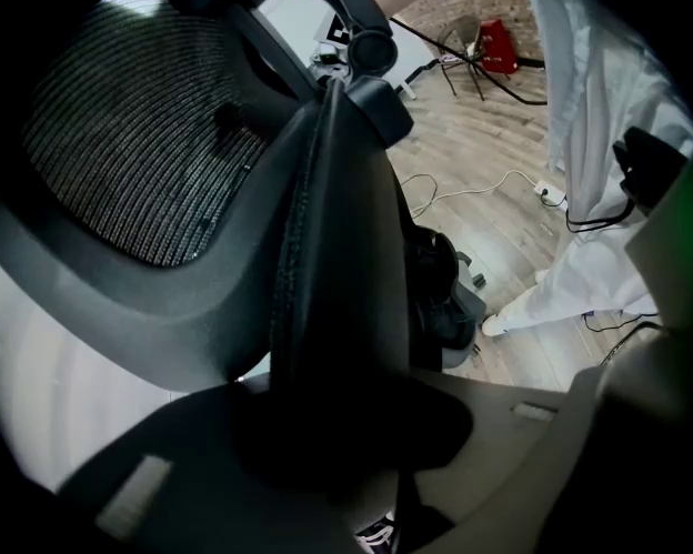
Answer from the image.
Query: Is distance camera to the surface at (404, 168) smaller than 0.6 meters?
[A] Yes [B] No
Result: [B] No
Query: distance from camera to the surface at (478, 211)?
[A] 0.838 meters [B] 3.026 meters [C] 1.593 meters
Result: [A] 0.838 meters
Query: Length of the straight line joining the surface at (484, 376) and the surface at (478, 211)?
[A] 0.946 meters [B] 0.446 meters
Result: [A] 0.946 meters
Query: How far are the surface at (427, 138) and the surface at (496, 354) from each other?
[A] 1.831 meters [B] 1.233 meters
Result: [A] 1.831 meters
